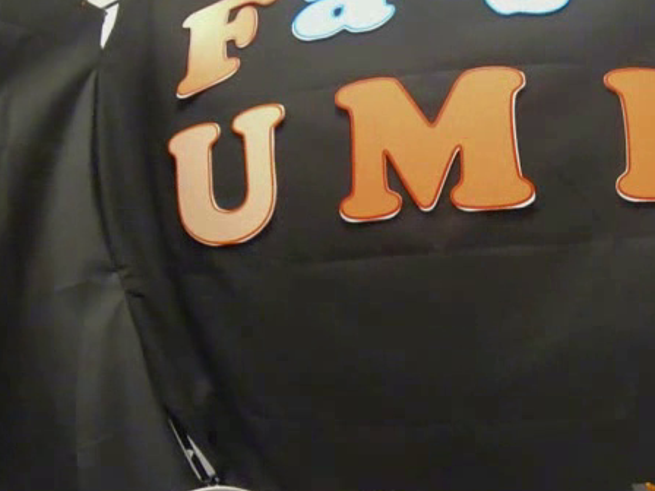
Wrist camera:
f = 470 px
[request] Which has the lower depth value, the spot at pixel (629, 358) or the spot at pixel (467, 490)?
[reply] The spot at pixel (629, 358)
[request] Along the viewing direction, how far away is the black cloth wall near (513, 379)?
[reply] 870 millimeters
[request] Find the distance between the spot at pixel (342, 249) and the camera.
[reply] 985 millimeters
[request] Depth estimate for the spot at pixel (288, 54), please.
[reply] 1040 millimeters
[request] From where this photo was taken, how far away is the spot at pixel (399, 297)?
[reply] 945 millimeters
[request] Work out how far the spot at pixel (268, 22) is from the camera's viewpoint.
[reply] 1073 millimeters
